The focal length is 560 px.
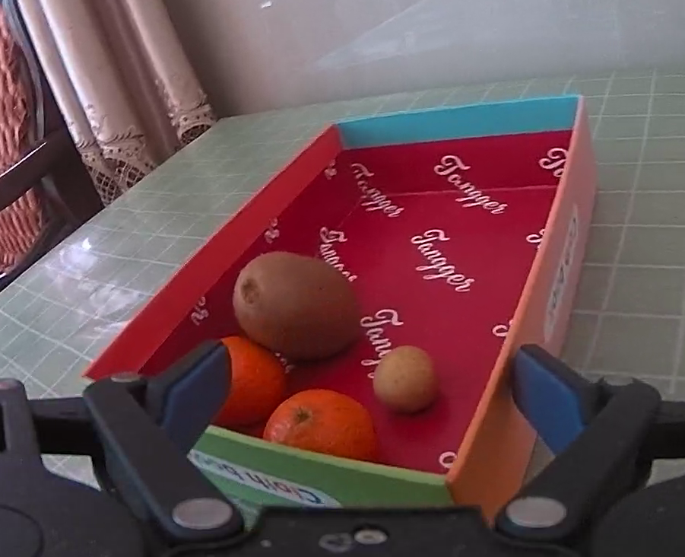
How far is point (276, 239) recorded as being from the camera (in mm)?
315

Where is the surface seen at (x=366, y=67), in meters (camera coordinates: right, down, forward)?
(0.025, -0.235, 0.602)

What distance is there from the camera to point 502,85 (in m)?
0.464

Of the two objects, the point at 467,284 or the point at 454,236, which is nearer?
the point at 467,284

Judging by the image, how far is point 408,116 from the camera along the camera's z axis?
0.333 metres

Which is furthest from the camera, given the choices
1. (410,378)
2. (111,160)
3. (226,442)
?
(111,160)

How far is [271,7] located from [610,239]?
1.705 feet

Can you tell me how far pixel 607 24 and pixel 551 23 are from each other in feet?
0.178

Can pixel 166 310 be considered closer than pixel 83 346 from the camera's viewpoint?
Yes

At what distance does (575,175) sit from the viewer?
0.228 metres

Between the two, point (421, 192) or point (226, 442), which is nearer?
point (226, 442)

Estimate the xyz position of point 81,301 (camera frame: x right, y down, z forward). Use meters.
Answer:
(-0.203, 0.022, 0.410)

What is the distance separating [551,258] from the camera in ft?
0.618

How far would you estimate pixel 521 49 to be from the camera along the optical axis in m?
0.492

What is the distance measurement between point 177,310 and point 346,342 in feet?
0.262

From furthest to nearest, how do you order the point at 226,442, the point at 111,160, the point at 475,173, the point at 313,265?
1. the point at 111,160
2. the point at 475,173
3. the point at 313,265
4. the point at 226,442

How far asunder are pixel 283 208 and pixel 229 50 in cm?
47.2

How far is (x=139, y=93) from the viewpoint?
28.20 inches

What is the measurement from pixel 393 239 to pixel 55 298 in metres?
0.292

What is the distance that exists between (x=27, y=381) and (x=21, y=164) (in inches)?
20.51

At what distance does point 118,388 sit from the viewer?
3.57 inches

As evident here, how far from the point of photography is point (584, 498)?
2.34 inches

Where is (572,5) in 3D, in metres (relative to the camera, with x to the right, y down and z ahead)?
(0.206, -0.242, 0.437)
